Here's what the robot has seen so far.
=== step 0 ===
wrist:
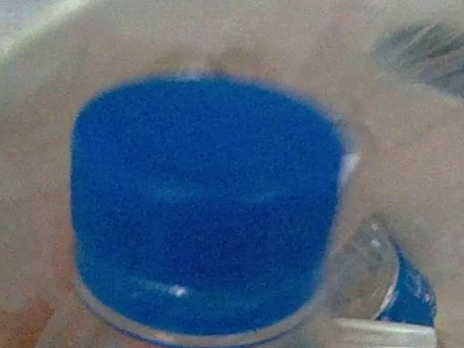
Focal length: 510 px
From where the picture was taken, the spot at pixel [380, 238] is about 9 in away.
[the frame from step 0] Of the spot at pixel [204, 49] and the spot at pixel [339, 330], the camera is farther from the spot at pixel [339, 330].
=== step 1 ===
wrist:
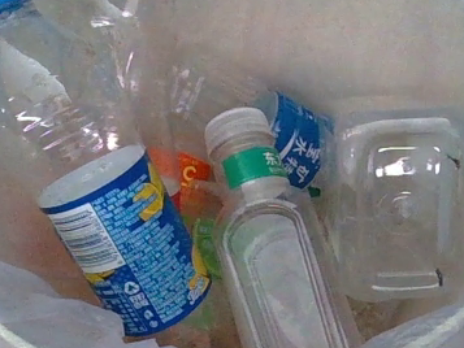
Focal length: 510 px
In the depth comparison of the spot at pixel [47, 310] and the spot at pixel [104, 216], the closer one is the spot at pixel [47, 310].
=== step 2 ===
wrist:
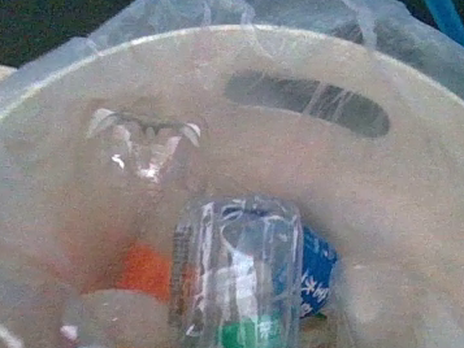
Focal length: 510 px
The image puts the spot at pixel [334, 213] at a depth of 13 in.
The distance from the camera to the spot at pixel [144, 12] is 9 in.
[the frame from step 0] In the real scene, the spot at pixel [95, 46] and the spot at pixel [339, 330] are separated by 5 in, point to point.
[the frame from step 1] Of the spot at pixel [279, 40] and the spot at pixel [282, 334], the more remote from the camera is the spot at pixel [279, 40].
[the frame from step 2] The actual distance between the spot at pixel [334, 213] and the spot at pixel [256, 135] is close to 3 in.
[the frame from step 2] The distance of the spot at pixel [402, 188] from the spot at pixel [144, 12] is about 6 in.
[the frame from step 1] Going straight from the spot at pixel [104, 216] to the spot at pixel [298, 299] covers 4 in.
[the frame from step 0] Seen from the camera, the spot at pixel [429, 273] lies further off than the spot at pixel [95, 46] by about 6 in.
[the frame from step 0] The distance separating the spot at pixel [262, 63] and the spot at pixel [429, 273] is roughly 7 in.
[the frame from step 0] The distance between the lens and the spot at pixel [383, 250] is 9 in.
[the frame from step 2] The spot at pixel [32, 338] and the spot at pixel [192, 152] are 4 in apart.
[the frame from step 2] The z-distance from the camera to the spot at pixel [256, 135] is 12 in.
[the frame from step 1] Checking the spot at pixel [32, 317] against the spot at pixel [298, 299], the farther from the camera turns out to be the spot at pixel [298, 299].
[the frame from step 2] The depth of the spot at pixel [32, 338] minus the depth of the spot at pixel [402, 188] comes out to -4 in.
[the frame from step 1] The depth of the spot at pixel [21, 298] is 7 in.
